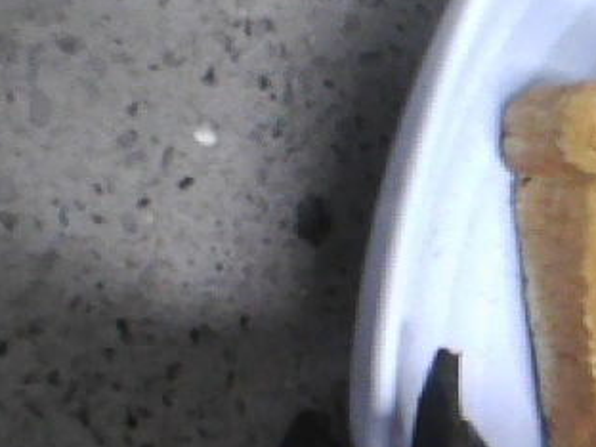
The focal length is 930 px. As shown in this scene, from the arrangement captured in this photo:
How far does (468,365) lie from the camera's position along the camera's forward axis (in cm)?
14.6

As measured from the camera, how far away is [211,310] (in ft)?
0.435

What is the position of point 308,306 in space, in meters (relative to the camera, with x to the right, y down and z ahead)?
(0.002, 0.012, 0.139)

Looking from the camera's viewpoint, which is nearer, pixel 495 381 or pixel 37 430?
pixel 37 430

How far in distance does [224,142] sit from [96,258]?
2.4 centimetres

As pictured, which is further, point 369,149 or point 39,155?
point 369,149

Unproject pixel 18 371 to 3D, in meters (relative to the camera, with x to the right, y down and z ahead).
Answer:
(-0.034, 0.018, 0.119)

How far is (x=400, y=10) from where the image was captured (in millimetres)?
148

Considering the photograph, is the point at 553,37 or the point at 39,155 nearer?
the point at 39,155

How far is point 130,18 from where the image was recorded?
12.8 centimetres

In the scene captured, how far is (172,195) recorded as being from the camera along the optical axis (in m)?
0.131

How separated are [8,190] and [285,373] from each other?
0.149 ft

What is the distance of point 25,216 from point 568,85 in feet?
0.262

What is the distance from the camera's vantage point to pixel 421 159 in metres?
0.112

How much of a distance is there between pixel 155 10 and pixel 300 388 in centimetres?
5.7

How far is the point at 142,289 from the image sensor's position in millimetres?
128

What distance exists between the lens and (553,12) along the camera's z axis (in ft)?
0.492

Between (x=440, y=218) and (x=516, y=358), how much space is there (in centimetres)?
2.8

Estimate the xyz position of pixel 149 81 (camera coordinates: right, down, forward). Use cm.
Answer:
(-2.0, -1.9, 12.9)

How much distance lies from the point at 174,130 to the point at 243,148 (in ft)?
0.034

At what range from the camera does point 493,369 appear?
14.8 centimetres
